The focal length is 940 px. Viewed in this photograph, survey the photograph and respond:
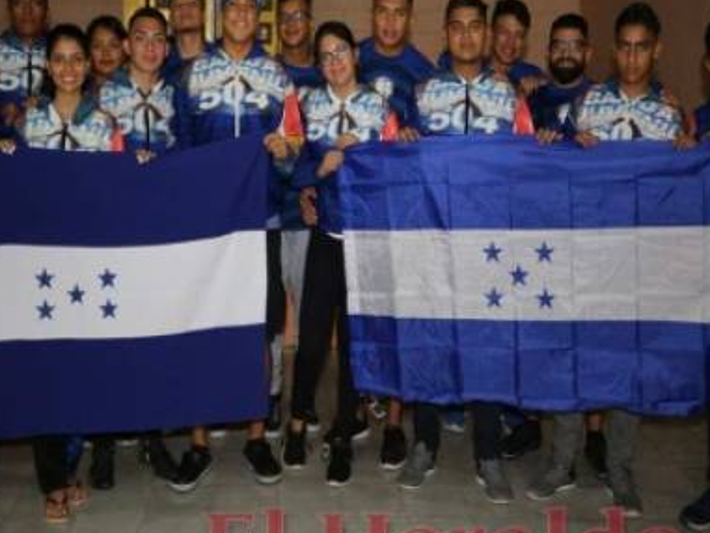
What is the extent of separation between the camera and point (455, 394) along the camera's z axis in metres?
3.31

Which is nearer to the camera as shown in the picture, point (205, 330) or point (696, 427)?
point (205, 330)

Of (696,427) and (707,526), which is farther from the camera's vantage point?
(696,427)

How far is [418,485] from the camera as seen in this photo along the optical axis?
11.5 feet

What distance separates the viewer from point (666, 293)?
326 centimetres

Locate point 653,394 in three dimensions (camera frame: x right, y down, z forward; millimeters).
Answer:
(1006, 429, 3260)

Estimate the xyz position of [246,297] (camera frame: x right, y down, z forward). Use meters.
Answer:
(-0.38, 0.11, 3.28)

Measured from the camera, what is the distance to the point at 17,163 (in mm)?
3085

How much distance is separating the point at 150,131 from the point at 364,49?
1103 mm

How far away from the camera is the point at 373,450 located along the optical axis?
3906mm

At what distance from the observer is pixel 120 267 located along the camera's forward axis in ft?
10.5

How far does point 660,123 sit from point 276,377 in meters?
1.88

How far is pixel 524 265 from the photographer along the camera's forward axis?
3312 millimetres

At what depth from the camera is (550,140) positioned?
10.9 ft

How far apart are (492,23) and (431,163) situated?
4.94 feet

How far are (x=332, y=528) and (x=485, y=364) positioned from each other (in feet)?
2.50

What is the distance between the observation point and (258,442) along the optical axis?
3603 mm

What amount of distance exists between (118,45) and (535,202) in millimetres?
1801

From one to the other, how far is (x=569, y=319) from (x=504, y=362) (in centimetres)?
27

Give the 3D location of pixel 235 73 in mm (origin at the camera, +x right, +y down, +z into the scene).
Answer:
(-454, -734, 3528)

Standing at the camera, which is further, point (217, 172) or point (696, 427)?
point (696, 427)
